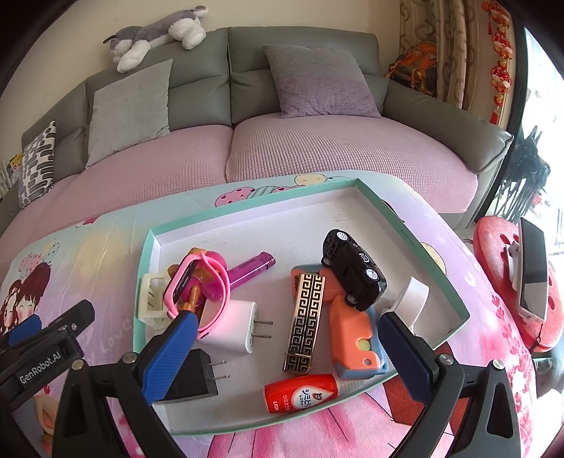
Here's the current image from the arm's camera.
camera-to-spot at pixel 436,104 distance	23.9 inches
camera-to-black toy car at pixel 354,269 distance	6.4 inches
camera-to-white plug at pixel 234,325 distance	6.2 inches
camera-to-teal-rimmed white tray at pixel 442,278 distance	6.9 inches
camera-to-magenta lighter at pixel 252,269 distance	8.0 inches
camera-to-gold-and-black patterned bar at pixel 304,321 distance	6.2 inches
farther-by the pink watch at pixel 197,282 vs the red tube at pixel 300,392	1.9 inches
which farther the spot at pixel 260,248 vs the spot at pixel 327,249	the spot at pixel 260,248
